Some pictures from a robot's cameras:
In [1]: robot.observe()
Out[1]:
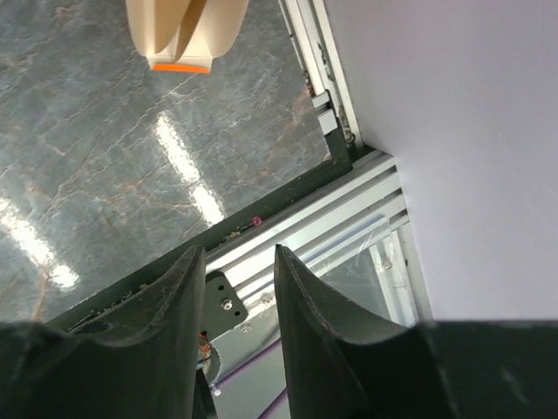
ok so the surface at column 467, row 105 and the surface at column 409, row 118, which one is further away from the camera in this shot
the surface at column 409, row 118
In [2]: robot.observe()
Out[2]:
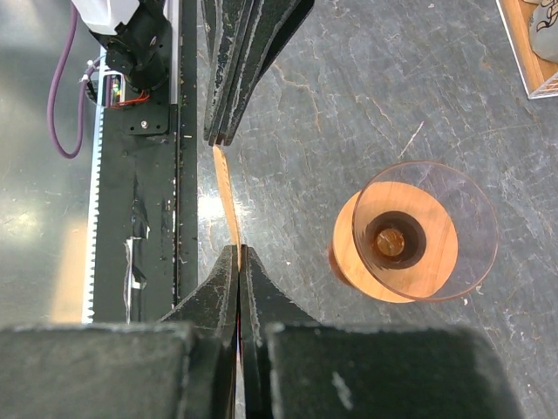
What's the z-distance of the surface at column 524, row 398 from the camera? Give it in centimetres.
about 48.4 cm
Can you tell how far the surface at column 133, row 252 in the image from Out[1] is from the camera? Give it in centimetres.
about 33.0 cm
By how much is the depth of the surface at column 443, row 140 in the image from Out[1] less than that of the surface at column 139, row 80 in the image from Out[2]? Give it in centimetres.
20.2 cm
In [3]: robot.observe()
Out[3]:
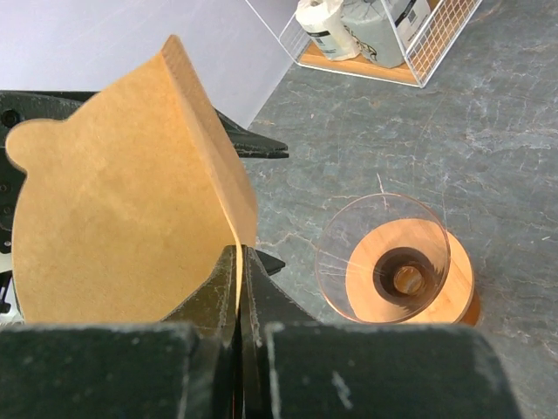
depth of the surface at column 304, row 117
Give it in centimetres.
about 74.8 cm
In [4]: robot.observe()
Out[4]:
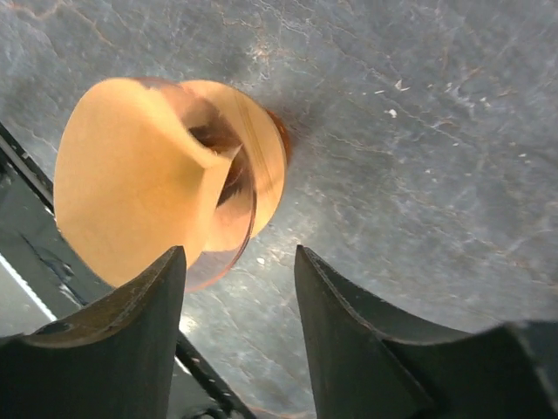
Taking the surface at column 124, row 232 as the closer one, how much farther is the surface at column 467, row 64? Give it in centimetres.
about 13.4 cm
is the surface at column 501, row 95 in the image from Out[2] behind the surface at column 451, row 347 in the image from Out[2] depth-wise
yes
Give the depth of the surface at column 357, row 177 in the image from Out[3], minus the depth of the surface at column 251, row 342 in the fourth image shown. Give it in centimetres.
17.3 cm
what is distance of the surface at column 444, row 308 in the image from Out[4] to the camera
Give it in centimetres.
about 40.0 cm
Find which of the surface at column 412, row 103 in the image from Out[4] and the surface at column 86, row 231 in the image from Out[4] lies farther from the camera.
the surface at column 412, row 103 in the image from Out[4]
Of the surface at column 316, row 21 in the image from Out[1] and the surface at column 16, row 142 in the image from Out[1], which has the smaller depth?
the surface at column 16, row 142 in the image from Out[1]
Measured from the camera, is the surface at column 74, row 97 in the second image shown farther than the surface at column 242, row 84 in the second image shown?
yes
